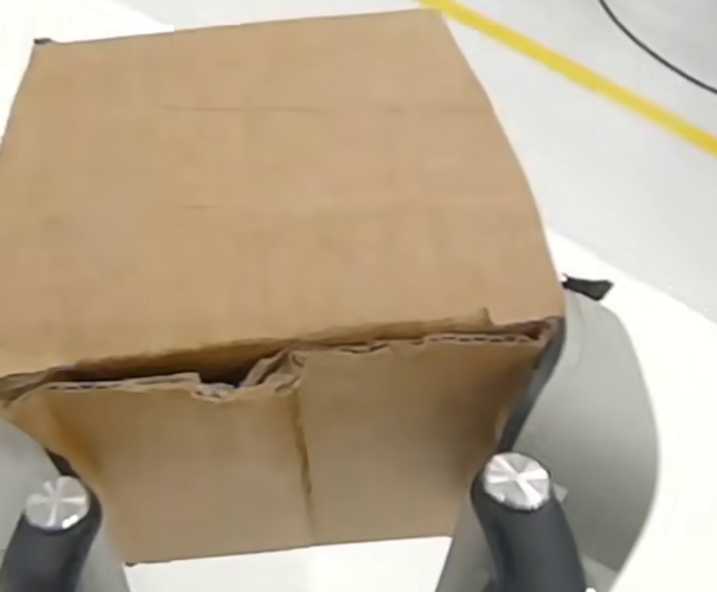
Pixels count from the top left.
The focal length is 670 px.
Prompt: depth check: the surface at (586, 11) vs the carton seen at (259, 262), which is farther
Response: surface at (586, 11)

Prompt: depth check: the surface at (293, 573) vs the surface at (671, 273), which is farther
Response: surface at (671, 273)

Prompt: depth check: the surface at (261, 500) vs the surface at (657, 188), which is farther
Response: surface at (657, 188)

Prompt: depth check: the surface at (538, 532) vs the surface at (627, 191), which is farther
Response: surface at (627, 191)

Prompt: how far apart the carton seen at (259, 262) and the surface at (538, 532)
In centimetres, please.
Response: 5.1

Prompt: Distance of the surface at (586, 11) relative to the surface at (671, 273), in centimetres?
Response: 111.7

